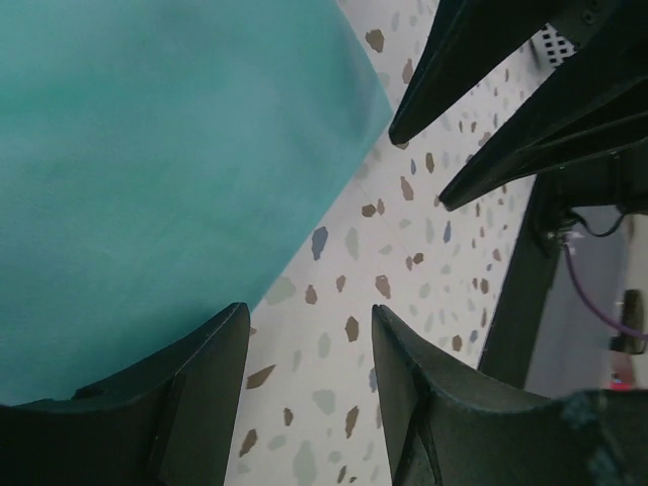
Q1. How much farther from the camera is point column 409, row 255 than point column 584, row 18? Answer in cm.
A1. 14.3

Q2. i need the depth for point column 239, row 427
Answer in cm.
A2. 18.7

Q3. What's the depth of point column 43, row 281 in this frame? Answer in cm.
A3. 12.5

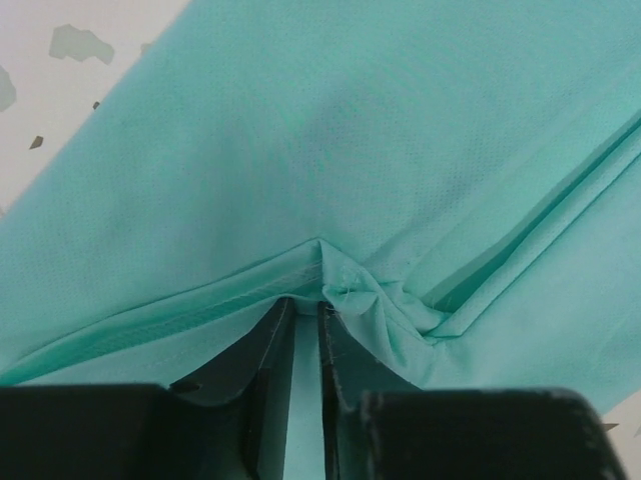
Q4. i need the depth for point column 414, row 245
Answer in cm.
A4. 15.1

Q5. What's the depth of point column 184, row 209 in this frame? Answer in cm.
A5. 14.1

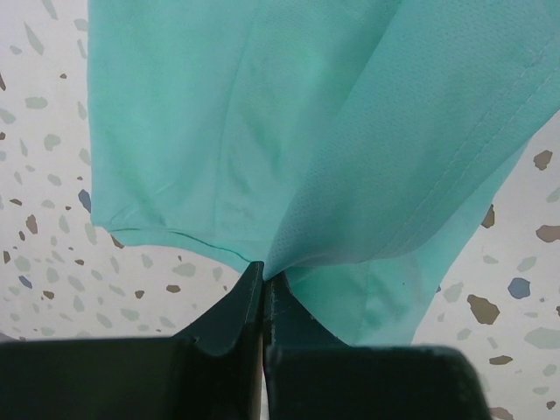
Q6. i need the depth for point column 150, row 23
Answer in cm.
A6. 18.8

Q7. What's the depth of point column 43, row 185 in this frame? Answer in cm.
A7. 26.6

